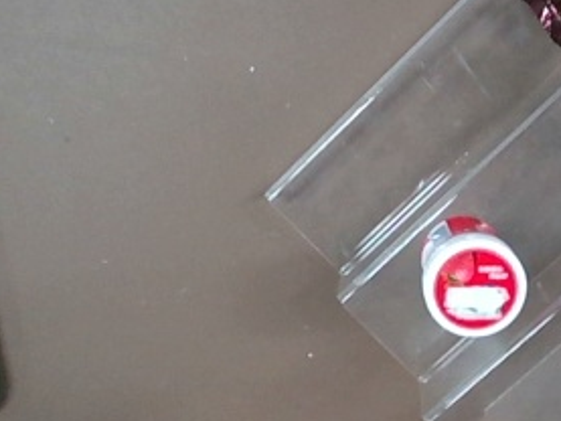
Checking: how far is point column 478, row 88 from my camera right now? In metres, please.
0.542 m.

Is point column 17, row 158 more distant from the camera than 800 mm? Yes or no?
No.

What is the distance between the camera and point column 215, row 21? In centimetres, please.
55.7 cm.

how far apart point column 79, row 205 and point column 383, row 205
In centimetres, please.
20.9 cm.

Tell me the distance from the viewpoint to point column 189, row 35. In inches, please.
22.1 in.

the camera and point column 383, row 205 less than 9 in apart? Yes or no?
No.

